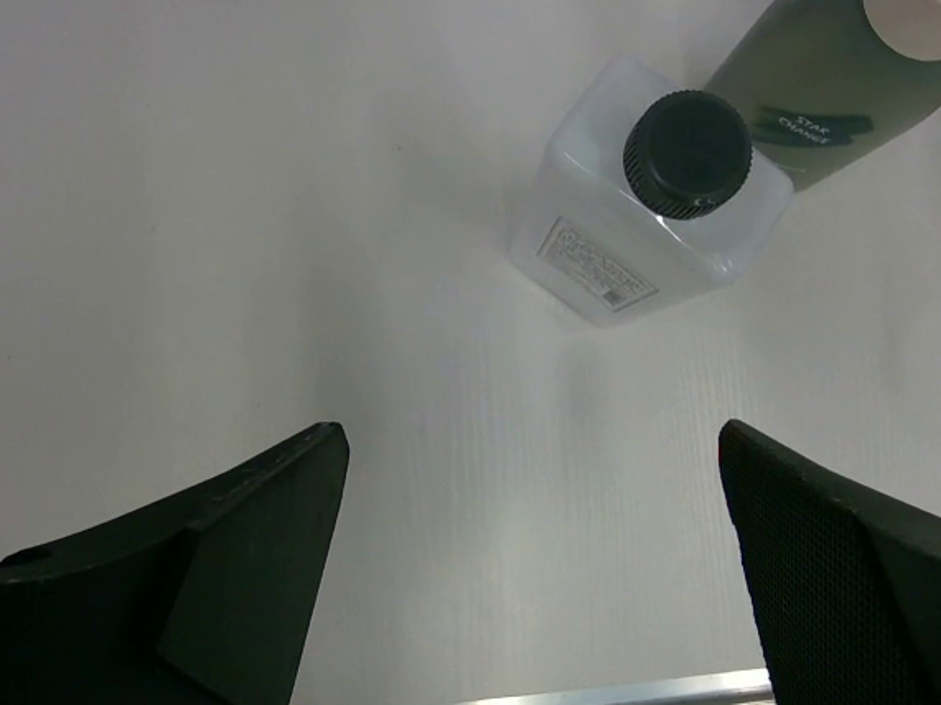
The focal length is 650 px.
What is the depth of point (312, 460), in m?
0.13
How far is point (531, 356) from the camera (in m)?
0.35
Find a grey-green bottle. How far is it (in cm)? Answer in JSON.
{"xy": [864, 48], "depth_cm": 23.7}
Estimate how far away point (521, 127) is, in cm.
35.8
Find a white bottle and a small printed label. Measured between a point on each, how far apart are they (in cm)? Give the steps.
White bottle: pixel (655, 205), depth ~ 18.9 cm
Small printed label: pixel (567, 247), depth ~ 26.1 cm
Offset across the image ~ 2.1 cm
Depth offset = 26.1 - 18.9 = 7.2 cm
Straight-line distance = sqrt(offset across the image**2 + depth offset**2) = sqrt(2.1**2 + 7.2**2) = 7.5 cm
